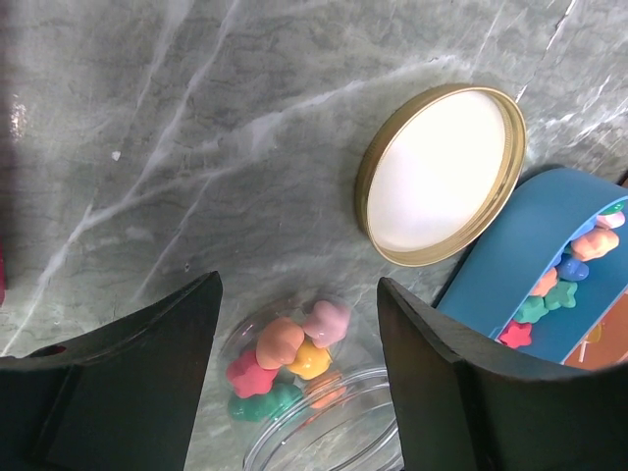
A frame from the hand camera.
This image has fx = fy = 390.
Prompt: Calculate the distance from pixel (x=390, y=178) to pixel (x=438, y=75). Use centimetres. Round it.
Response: approx. 4 centimetres

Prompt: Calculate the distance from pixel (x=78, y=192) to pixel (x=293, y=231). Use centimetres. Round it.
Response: approx. 8 centimetres

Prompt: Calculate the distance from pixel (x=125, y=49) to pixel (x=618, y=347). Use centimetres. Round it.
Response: approx. 40 centimetres

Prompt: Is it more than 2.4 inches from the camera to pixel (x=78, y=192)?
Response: yes

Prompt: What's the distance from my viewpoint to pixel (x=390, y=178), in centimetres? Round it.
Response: approx. 17 centimetres

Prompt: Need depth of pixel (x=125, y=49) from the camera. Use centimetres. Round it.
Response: approx. 11 centimetres

